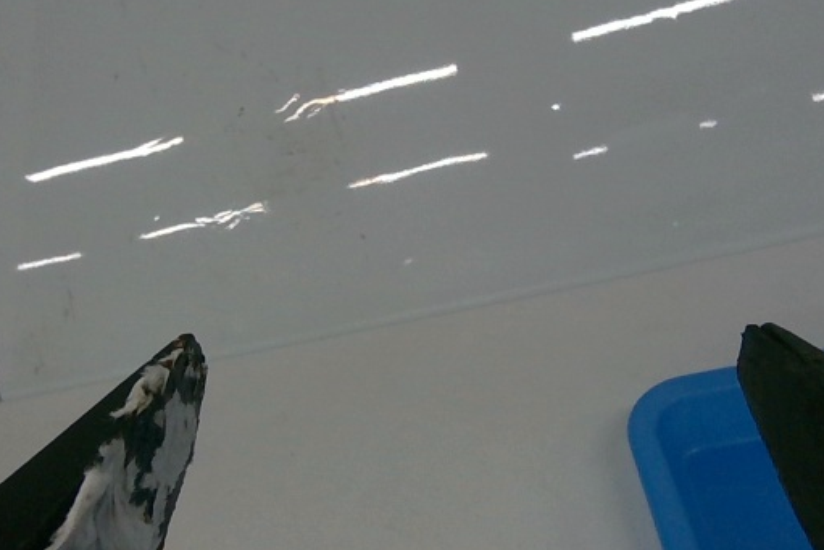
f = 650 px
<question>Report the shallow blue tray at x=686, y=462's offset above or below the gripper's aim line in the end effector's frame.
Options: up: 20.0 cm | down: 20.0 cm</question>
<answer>down: 20.0 cm</answer>
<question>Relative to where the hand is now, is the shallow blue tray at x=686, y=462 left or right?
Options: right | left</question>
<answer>right</answer>
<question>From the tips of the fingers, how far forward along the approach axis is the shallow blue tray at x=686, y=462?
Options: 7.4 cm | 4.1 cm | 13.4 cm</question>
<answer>13.4 cm</answer>
